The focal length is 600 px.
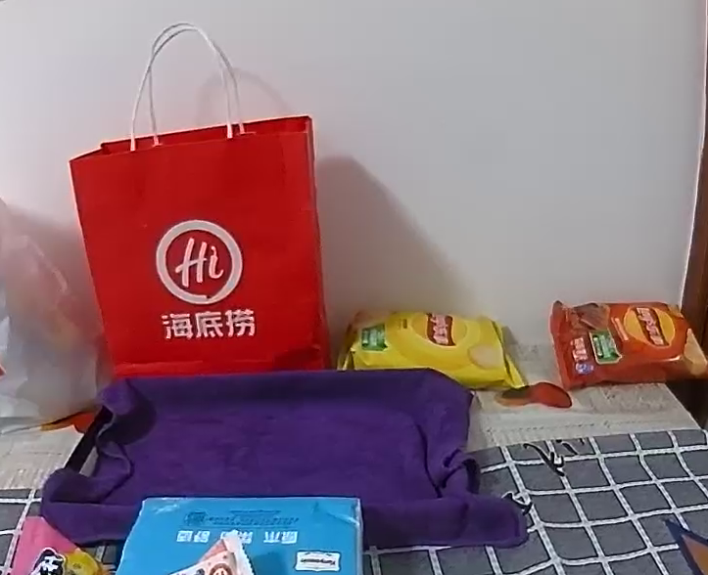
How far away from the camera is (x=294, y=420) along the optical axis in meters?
0.57

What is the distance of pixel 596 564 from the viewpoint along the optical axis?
1.228 feet

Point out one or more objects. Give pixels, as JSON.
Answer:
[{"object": "box", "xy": [259, 555]}]

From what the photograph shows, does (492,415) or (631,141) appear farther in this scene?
(631,141)

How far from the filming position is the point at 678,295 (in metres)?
0.71

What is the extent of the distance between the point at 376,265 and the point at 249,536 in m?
0.40

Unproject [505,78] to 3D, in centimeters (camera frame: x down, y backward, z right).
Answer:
(-23.7, -62.7, 16.1)

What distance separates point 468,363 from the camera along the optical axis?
0.61m

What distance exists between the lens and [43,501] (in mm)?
412

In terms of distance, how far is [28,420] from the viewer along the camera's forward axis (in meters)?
0.58

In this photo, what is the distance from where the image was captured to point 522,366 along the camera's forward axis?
66.8 centimetres

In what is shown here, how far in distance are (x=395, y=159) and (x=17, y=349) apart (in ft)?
1.45

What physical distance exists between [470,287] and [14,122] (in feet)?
1.90

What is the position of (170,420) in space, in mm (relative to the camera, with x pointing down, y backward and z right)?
(128, -578, -186)

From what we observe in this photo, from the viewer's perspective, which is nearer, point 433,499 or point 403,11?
point 433,499

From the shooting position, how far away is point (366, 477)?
1.576ft

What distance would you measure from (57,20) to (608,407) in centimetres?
74.1

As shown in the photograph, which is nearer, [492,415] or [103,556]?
[103,556]
